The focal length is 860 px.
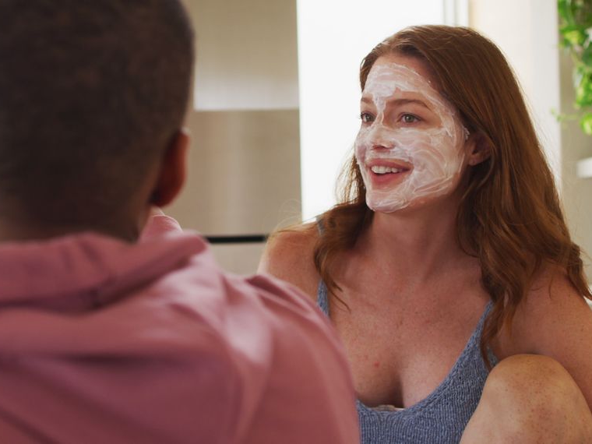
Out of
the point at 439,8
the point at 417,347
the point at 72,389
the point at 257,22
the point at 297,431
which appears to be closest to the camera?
the point at 72,389

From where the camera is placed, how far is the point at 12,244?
1.38 ft

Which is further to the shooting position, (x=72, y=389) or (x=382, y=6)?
(x=382, y=6)

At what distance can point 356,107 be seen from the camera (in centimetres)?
262

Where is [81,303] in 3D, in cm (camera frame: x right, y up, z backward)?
(-11, -4, -44)

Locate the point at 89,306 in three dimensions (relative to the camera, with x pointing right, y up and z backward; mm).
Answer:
(-106, -43, -442)

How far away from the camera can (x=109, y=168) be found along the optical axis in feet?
1.51

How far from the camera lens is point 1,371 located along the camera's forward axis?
0.41m

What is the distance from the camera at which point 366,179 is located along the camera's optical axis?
4.41 ft

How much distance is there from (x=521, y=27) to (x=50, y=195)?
6.57ft

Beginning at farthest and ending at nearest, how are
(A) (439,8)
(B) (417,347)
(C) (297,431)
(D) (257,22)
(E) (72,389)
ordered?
(A) (439,8) > (D) (257,22) > (B) (417,347) > (C) (297,431) > (E) (72,389)

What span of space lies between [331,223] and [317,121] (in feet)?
3.88

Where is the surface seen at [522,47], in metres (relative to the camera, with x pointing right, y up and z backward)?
(0.59, 0.45, -2.27)

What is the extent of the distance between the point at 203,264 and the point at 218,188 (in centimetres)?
178

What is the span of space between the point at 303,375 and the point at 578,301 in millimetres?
899

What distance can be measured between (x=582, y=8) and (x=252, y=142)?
874mm

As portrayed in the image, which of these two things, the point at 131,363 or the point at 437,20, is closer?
the point at 131,363

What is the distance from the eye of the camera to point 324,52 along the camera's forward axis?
2583 mm

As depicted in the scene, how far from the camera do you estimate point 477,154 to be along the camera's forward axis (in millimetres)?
1367

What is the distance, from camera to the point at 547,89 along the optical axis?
2.14 m

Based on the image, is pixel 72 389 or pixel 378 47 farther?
pixel 378 47

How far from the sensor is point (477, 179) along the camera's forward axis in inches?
54.8

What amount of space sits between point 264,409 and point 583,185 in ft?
5.94
